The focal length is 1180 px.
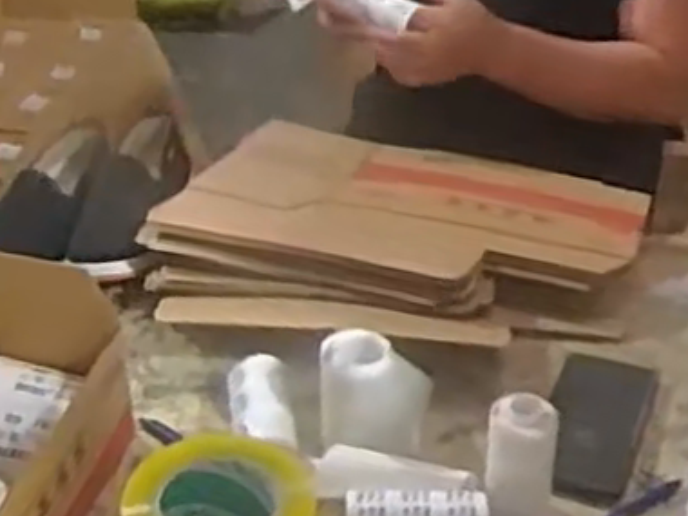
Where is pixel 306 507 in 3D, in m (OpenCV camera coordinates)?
(-0.024, 0.164, 0.763)

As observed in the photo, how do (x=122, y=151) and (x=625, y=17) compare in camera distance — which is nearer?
(x=122, y=151)

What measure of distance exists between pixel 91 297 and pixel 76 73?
862 mm

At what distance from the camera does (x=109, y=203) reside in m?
1.165

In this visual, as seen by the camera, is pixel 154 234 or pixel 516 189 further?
pixel 516 189

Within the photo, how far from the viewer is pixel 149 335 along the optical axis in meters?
1.054

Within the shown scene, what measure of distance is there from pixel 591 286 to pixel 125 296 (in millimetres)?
435

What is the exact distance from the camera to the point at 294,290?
108.0 cm

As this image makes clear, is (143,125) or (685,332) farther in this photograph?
(143,125)

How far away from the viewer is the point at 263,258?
3.651 feet

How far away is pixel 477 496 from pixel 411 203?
0.440 metres

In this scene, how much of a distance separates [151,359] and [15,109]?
0.709m

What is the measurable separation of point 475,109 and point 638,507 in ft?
2.766

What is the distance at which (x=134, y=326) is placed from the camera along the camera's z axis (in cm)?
105.6

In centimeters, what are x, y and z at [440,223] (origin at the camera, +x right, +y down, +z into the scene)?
(9.6, -3.3, 118.9)

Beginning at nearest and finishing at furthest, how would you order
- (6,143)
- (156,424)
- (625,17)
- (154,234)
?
(156,424) → (154,234) → (625,17) → (6,143)

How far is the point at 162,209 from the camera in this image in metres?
1.113

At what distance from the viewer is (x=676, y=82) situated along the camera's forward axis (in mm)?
1400

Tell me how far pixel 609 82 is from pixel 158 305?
0.604 meters

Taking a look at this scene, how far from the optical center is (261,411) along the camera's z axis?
915mm

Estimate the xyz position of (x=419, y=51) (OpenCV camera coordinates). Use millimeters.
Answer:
(77, -214, 1264)

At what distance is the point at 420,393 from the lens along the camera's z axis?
3.060 ft

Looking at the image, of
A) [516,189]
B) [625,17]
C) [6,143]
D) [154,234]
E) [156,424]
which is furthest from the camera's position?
[6,143]
